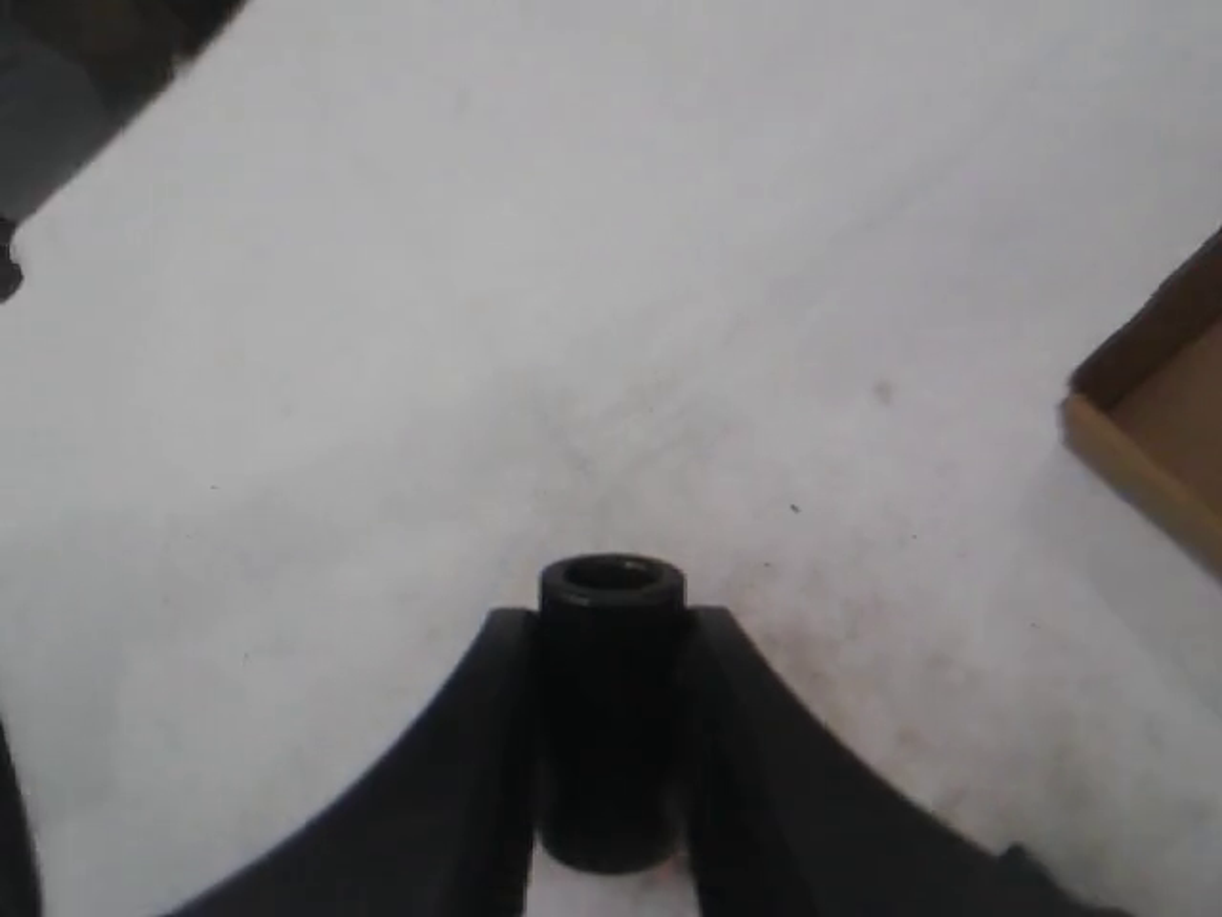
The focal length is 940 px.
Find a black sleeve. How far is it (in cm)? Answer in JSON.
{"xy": [611, 736], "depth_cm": 10.4}
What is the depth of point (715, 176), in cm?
45.5
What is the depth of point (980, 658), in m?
0.326
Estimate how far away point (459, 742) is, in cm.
8.4
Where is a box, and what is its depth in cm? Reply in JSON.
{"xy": [1144, 428], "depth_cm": 33.5}
